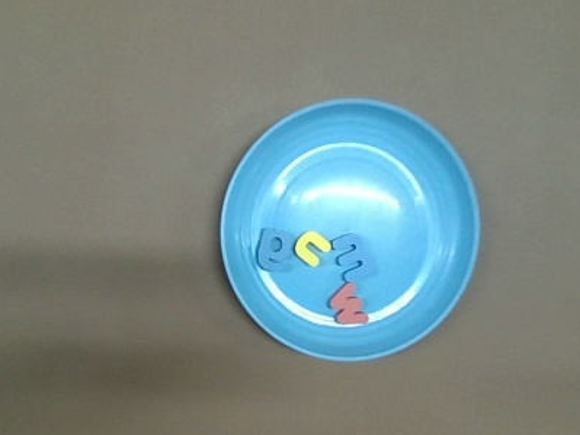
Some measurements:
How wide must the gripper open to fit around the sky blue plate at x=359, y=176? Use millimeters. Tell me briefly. In reality, the sky blue plate at x=359, y=176 is 195 millimeters wide.
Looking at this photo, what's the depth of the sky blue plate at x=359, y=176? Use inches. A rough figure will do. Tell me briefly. From the lens, the sky blue plate at x=359, y=176 is about 17 inches away.
